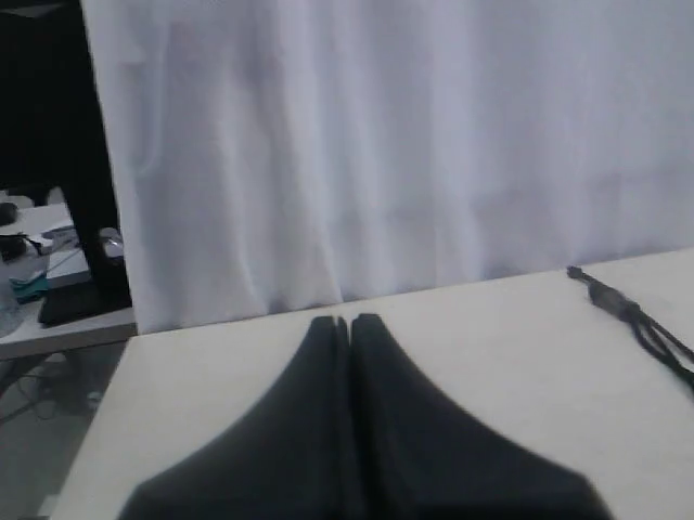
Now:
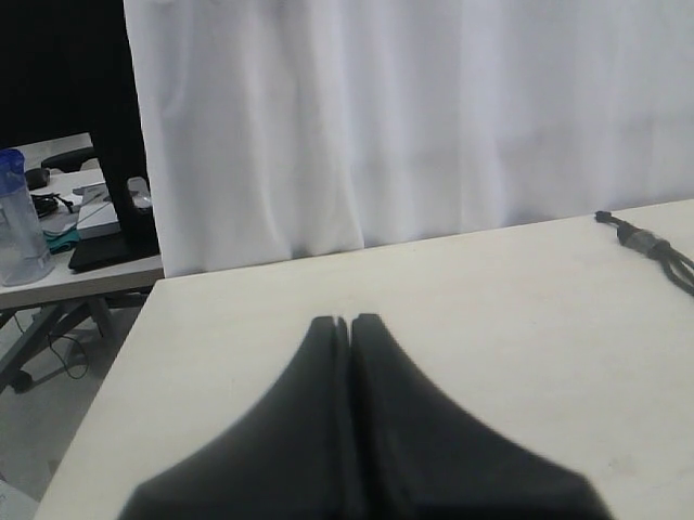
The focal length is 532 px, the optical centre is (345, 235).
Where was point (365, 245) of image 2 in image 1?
[344, 299]
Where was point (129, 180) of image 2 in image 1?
[101, 230]
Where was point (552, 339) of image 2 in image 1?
[528, 411]
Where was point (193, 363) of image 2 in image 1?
[166, 438]
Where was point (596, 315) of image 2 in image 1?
[570, 384]
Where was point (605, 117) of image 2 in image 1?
[575, 176]
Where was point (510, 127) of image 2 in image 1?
[483, 185]
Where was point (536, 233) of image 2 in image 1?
[510, 288]
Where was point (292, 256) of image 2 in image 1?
[269, 311]
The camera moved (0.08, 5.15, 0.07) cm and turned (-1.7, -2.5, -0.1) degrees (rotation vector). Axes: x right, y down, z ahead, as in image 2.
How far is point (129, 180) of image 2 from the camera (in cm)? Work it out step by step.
Same point in image 1: (101, 230)
Lens distortion: small
Without the rotation = (101, 230) rotated by (1.7, 2.5, 0.1) degrees = (128, 214)
Parallax in y = 214 − 180 = 34 px
Pixels from centre = 214 − 235 = -21 px
Depth = (focal length × move down − pixels from centre × move ahead) / parallax = (532 × 5.15 − (-21) × 0.07) / 34 = (2739.8 − (-1.47)) / 34 = 2741.27 / 34 = 80.6 cm
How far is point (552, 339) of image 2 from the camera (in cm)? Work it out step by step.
Same point in image 1: (528, 411)
Lens distortion: small
Without the rotation = (528, 411) rotated by (1.7, 2.5, 0.1) degrees = (552, 397)
Parallax in y = 397 − 339 = 58 px
Pixels from centre = 397 − 235 = 162 px
Depth = (focal length × move down − pixels from centre × move ahead) / parallax = (532 × 5.15 − 162 × 0.07) / 58 = (2739.8 − 11.34) / 58 = 2728.46 / 58 = 47.0 cm
